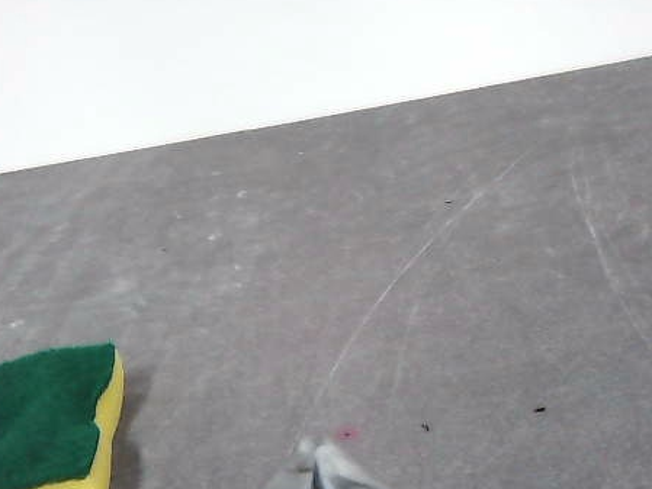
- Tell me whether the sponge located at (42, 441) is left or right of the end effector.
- Left.
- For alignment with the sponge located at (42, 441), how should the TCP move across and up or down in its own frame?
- Left 12.0 centimetres; down 7.6 centimetres.
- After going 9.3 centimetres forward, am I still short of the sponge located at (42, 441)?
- Yes.
